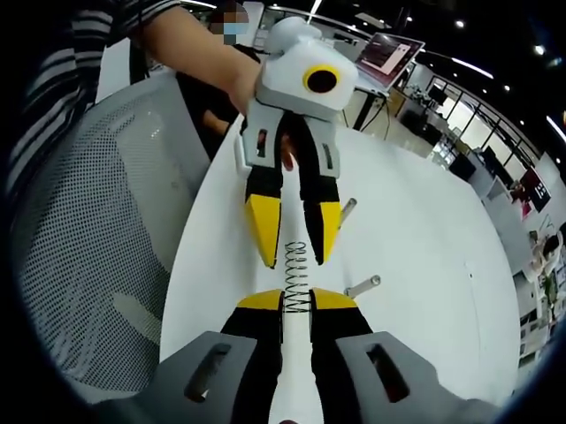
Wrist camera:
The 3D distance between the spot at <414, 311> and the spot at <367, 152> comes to 0.40 meters.
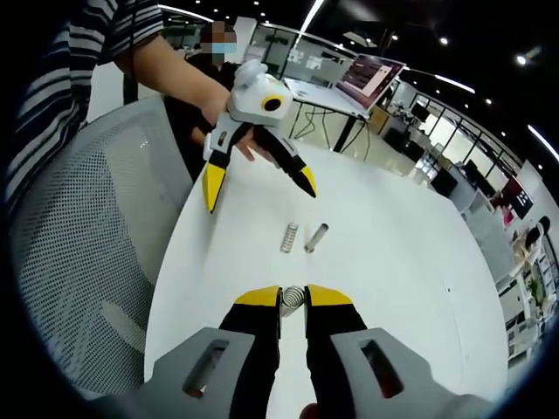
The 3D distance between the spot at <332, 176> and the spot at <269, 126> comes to 0.26 meters.
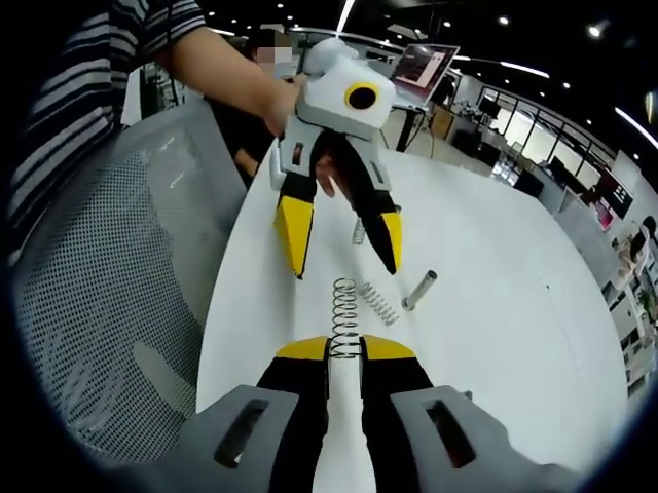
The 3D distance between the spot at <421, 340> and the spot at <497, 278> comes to 0.20 meters.
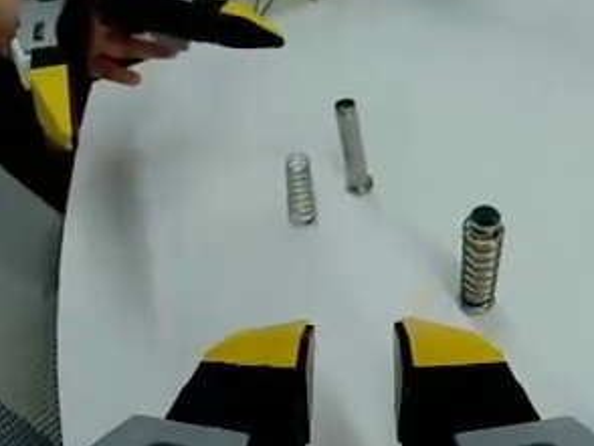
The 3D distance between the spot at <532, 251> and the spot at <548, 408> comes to 0.08 meters.
